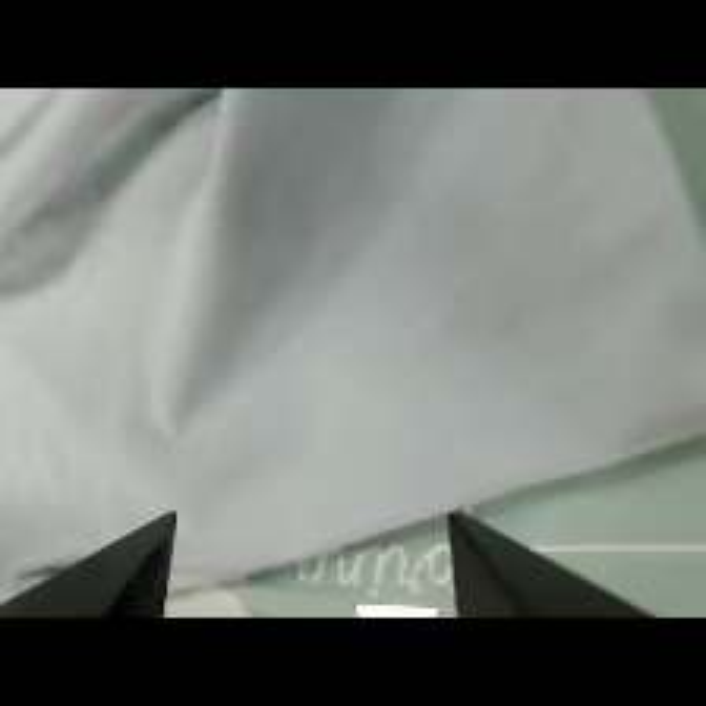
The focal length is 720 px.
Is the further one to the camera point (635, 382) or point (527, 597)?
point (635, 382)

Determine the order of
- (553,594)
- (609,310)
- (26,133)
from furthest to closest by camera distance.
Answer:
1. (26,133)
2. (609,310)
3. (553,594)

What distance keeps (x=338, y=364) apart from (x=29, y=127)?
0.177 meters

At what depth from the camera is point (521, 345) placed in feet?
0.721

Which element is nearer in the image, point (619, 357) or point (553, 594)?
point (553, 594)

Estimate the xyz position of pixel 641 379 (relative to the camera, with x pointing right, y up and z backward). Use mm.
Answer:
(92, 3, -199)

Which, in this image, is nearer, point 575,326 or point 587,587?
point 587,587

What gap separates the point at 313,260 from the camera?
25.9cm

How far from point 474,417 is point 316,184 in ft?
0.311

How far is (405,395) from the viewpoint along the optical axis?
0.255 meters

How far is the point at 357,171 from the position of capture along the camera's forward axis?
23.4 centimetres

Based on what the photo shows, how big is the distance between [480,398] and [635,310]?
5.7 cm

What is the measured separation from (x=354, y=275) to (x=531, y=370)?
69 millimetres

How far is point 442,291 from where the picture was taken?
9.09 inches

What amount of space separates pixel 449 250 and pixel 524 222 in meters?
0.026

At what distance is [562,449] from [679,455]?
3.2 centimetres

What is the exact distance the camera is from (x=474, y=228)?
0.216 meters

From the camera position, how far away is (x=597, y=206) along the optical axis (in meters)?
0.191

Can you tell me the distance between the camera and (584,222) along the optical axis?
19.4cm

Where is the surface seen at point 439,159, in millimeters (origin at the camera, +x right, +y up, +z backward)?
(40, 69, -215)

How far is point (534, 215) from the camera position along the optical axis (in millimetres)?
203

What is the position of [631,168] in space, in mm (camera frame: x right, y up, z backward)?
(82, 56, -182)

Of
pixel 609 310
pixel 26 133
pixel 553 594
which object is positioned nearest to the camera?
pixel 553 594
